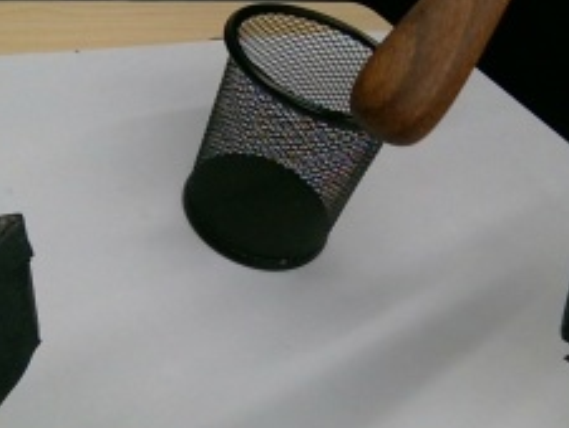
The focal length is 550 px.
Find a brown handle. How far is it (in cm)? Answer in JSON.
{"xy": [421, 64], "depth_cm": 16.4}
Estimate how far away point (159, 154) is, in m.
0.313
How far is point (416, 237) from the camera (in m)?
0.338
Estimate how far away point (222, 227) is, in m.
0.270
